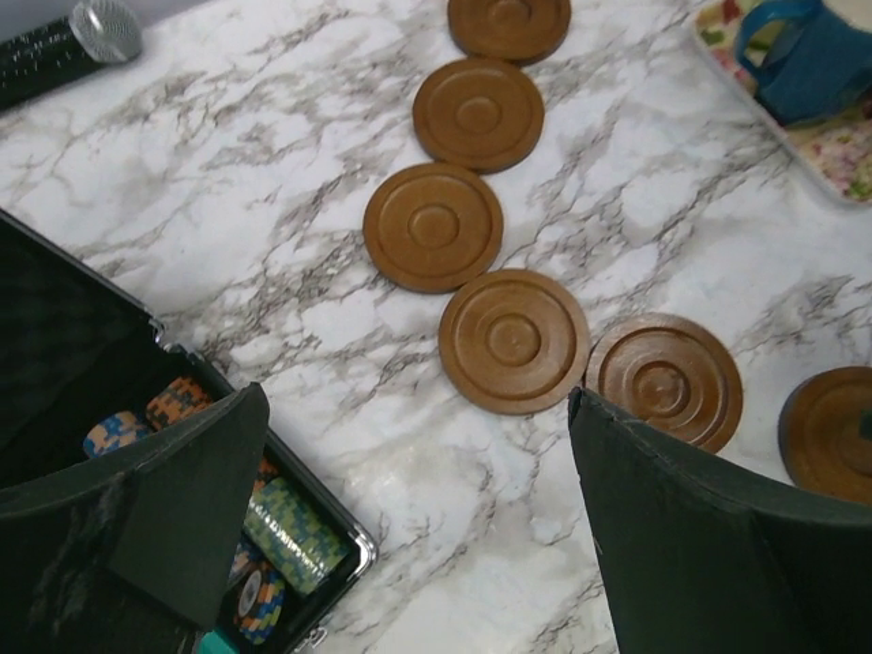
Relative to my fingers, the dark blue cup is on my right.
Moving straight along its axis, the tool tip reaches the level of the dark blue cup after 29.6cm.
